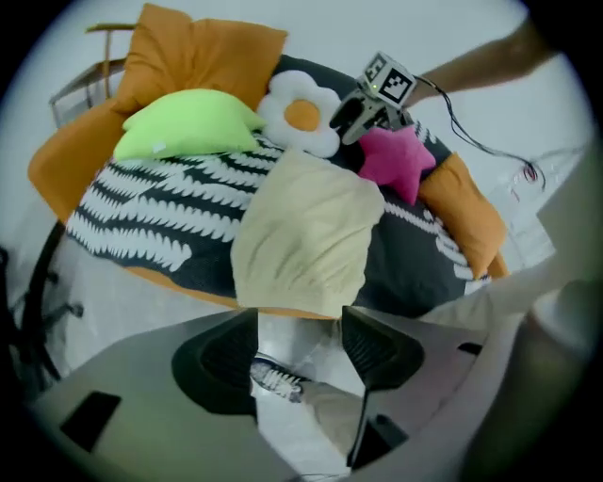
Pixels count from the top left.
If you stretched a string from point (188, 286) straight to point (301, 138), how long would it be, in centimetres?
48.1 cm
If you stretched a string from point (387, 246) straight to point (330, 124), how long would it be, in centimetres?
31.4 cm
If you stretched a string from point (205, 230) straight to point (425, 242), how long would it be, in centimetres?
53.8 cm
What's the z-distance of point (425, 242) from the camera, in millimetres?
346 mm
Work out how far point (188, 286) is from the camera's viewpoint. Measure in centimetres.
16.2 cm
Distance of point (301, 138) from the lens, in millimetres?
400 mm
